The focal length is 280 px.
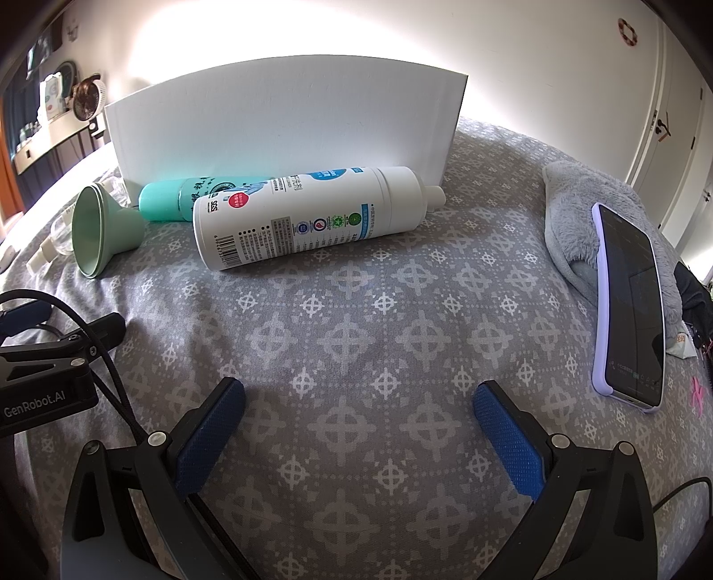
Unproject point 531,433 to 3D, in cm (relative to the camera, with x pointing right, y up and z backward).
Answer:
(5.5, -4.1, -6.7)

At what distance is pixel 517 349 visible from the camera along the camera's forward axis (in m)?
0.14

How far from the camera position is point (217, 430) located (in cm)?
8.1

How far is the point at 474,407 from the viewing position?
115 mm

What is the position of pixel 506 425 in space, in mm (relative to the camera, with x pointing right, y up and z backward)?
(52, -43, -79)

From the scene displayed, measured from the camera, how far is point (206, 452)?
70 millimetres

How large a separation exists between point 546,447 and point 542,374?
8.6 cm

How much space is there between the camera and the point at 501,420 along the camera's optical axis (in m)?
0.08

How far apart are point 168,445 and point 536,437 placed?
11.1cm

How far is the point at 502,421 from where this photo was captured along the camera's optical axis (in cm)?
8.3

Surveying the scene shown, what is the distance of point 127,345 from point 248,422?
9.6 cm

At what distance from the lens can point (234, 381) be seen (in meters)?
0.11

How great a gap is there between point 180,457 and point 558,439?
11.0 centimetres

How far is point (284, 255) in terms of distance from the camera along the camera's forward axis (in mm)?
173

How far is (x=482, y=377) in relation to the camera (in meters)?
0.13

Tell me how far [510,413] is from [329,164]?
208mm

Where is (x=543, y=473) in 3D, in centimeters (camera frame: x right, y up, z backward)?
(5.0, -4.6, -5.0)
